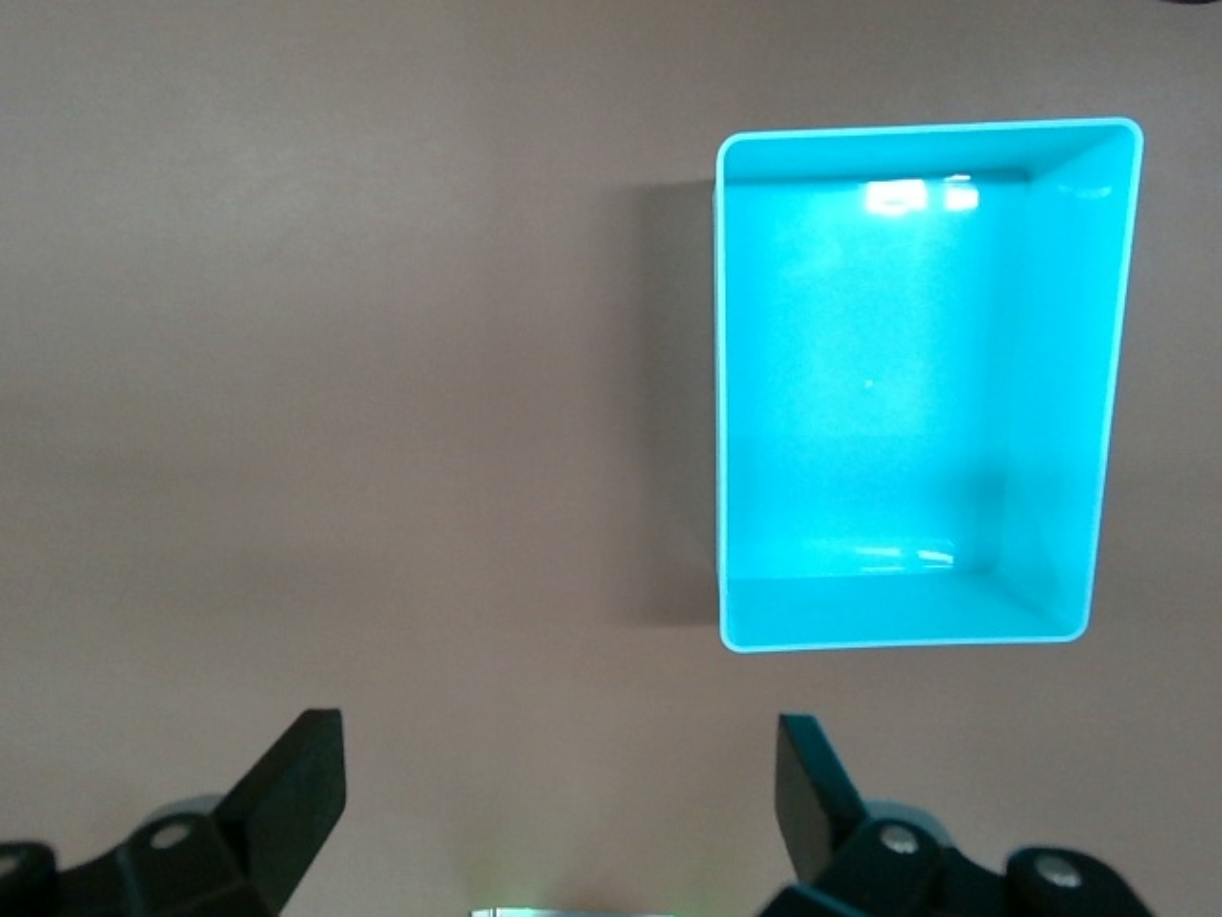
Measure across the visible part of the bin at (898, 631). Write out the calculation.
Real size ≈ 31.9 cm
Edge pixels: (928, 126), (932, 644)
Size in pixels = √((932 - 928)² + (644 - 126)²) = 518 px
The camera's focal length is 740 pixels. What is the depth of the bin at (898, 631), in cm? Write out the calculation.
Depth = focal length · real size / size in pixels = 740 · 31.9 / 518 = 45.6 cm
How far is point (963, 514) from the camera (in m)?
0.566
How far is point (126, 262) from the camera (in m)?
0.535
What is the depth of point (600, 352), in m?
0.544
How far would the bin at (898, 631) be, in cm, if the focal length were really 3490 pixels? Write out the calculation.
Depth = focal length · real size / size in pixels = 3490 · 31.9 / 518 = 214.9 cm
